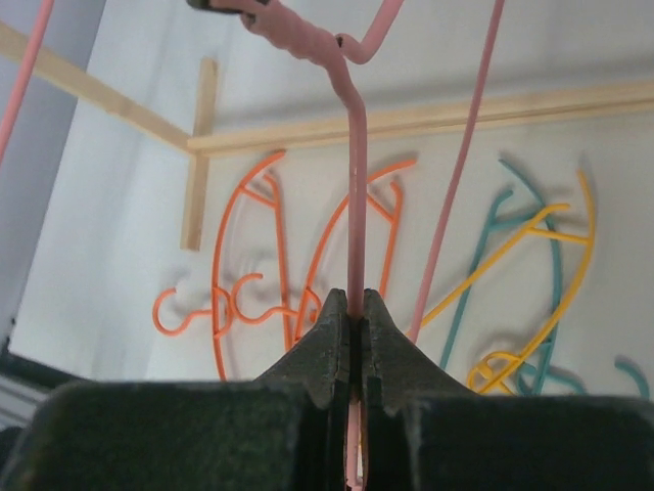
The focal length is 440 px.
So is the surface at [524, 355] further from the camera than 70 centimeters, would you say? no
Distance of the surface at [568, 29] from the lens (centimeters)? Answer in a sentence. From the lens, the surface at [568, 29] is about 45.4 centimeters away.
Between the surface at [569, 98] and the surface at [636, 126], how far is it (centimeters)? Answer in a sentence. distance from the surface at [636, 126] to the surface at [569, 98] is roughly 6.9 centimeters
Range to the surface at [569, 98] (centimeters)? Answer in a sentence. The range from the camera to the surface at [569, 98] is 42.9 centimeters.
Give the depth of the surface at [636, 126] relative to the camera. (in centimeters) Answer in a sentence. In camera coordinates, the surface at [636, 126] has a depth of 41.0 centimeters.
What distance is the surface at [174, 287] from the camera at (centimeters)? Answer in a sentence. The image puts the surface at [174, 287] at a depth of 61.2 centimeters.
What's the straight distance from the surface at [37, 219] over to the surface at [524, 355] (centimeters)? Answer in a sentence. The surface at [524, 355] lies at a distance from the surface at [37, 219] of about 80.9 centimeters.
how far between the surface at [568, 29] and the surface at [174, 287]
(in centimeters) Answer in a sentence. The surface at [568, 29] and the surface at [174, 287] are 57.2 centimeters apart.
